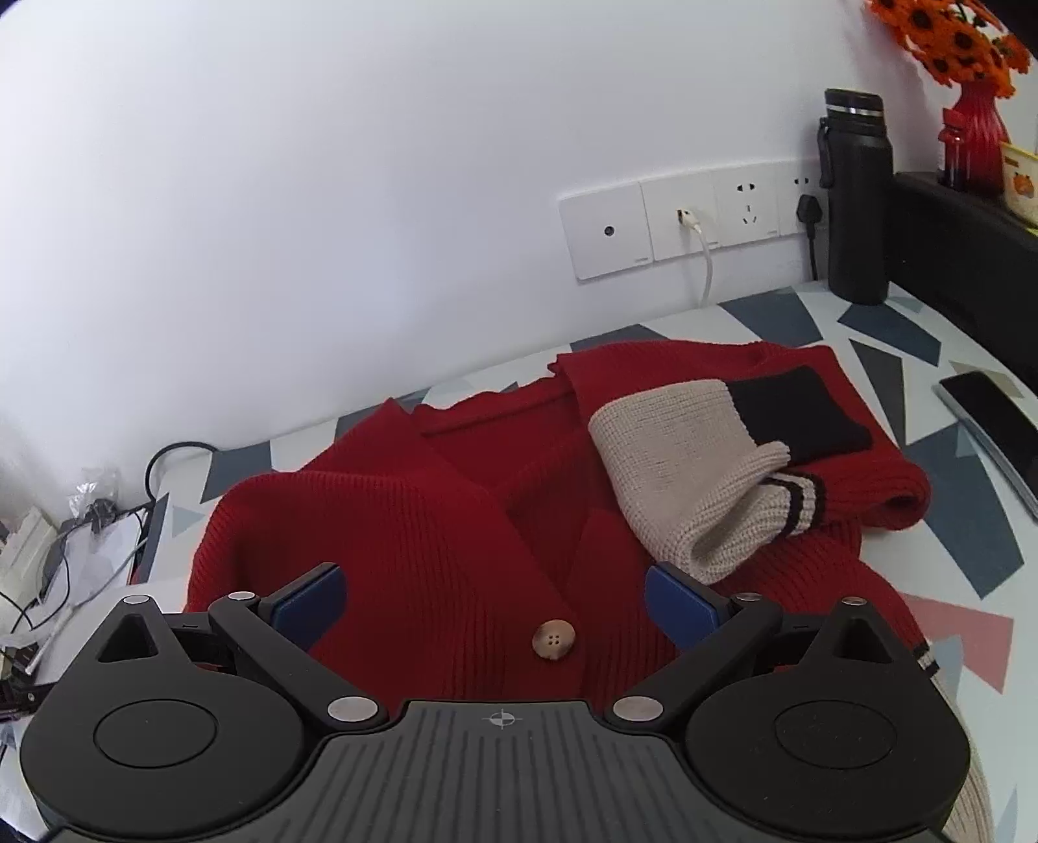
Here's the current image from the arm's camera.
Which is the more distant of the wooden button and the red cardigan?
red cardigan
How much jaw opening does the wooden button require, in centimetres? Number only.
2.3
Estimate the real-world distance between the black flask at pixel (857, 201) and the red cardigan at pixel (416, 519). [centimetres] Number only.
50.1
